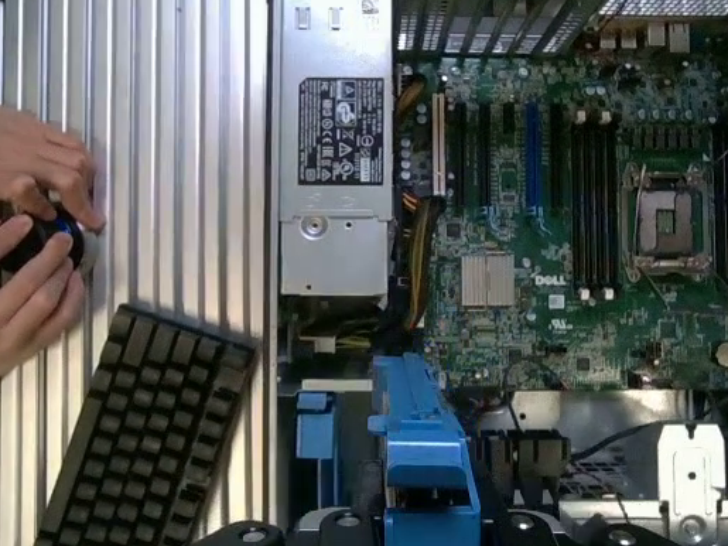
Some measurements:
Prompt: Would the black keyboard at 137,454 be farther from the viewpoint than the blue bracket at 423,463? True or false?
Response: true

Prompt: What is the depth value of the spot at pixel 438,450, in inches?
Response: around 5.0 inches

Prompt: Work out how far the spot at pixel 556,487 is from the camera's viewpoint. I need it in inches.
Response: around 15.7 inches

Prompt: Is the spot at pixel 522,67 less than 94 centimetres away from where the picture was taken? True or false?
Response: true

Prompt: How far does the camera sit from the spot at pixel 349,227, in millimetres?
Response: around 328 millimetres

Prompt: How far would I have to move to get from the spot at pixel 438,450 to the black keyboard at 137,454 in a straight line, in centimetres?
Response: around 40.0 centimetres

